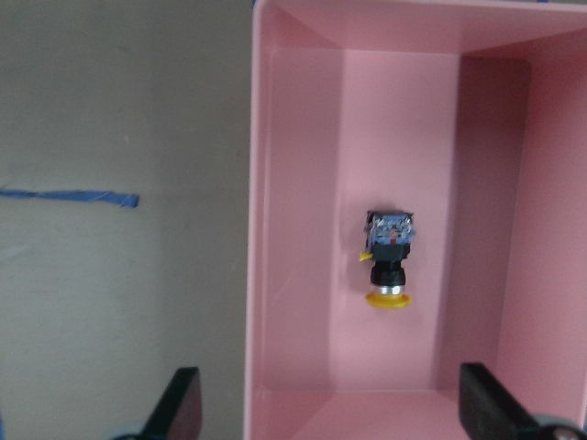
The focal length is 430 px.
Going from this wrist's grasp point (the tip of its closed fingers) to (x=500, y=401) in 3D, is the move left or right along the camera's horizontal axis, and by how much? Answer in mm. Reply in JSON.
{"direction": "right", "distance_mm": 45}

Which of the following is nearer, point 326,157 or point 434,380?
point 326,157

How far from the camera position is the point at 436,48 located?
13.24 inches

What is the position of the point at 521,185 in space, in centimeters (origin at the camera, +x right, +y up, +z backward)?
(19.5, 3.1, -36.7)

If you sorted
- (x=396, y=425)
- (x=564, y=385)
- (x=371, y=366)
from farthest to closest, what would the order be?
(x=371, y=366) > (x=396, y=425) > (x=564, y=385)

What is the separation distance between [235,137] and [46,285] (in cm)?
20.7

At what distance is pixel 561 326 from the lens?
1.018 ft

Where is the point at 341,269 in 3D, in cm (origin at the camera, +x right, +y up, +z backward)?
(4.1, -4.2, -37.3)

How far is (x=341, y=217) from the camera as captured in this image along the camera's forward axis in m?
0.366

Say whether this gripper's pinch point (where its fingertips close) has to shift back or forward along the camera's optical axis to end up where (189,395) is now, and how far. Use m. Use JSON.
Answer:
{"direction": "back", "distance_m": 0.029}

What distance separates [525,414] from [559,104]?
0.951ft

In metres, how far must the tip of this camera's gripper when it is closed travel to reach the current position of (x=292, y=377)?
0.241

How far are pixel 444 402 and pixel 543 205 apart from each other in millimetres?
193

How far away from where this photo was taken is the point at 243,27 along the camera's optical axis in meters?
0.338

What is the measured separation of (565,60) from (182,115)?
297mm

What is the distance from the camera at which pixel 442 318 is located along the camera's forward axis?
387mm

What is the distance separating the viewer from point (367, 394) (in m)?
0.388

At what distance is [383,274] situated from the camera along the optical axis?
1.130ft

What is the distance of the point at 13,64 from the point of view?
335 mm

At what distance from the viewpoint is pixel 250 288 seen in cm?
26.9

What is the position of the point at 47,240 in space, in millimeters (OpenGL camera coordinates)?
(-209, -16, -359)

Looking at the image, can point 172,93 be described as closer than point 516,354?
Yes

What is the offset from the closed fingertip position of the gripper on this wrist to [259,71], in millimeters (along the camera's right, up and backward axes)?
(-33, 147, -94)

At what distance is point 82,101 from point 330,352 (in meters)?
0.299

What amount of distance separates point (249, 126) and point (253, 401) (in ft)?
0.696

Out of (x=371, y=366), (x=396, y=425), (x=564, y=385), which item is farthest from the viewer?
(x=371, y=366)
